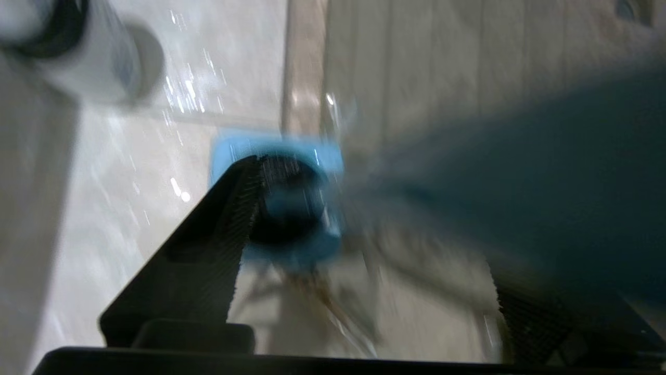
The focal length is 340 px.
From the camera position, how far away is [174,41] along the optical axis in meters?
0.389

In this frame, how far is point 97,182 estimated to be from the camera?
36.7cm

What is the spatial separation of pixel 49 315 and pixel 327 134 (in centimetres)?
35.4

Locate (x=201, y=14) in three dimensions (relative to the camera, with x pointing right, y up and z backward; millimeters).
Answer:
(-161, 207, -398)

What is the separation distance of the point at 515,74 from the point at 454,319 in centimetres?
37.2

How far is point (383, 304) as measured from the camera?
0.419 m

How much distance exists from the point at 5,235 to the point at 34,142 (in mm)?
101

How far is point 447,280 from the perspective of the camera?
457mm

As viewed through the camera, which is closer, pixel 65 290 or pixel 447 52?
pixel 65 290

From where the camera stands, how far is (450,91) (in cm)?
46.0

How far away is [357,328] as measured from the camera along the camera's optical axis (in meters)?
0.404

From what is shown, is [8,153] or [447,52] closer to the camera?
[8,153]

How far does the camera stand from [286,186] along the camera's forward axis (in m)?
0.236

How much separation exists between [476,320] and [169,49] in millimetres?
530

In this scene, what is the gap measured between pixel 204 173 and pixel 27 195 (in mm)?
180

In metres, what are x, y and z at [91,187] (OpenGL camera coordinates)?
(-0.270, 0.000, -0.366)

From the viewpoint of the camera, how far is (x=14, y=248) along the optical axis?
346 millimetres

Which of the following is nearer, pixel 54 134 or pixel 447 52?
pixel 54 134

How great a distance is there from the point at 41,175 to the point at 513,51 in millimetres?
636

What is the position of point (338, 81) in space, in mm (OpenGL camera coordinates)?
(5, 124, -392)

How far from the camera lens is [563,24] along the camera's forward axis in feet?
1.787
